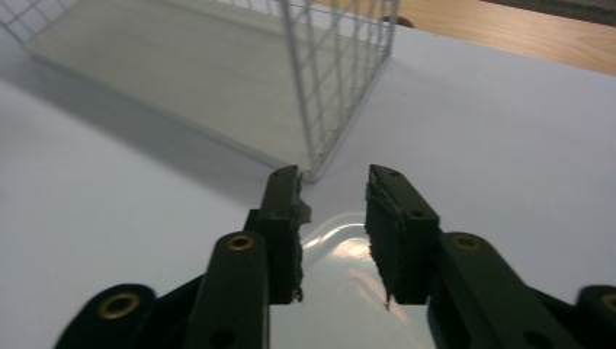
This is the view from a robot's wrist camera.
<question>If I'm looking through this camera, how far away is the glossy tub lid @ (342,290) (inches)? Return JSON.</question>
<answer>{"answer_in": 8.5}</answer>
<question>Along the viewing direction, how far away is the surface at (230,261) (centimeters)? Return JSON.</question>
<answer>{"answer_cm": 6.7}</answer>
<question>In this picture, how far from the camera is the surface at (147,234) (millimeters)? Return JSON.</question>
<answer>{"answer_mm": 255}</answer>
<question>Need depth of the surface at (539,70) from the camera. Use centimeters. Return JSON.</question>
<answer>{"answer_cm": 28.6}</answer>
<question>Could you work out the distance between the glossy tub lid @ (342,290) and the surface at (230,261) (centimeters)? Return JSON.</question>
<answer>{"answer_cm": 16.6}</answer>
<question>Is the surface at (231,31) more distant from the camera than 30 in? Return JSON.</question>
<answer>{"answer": false}</answer>
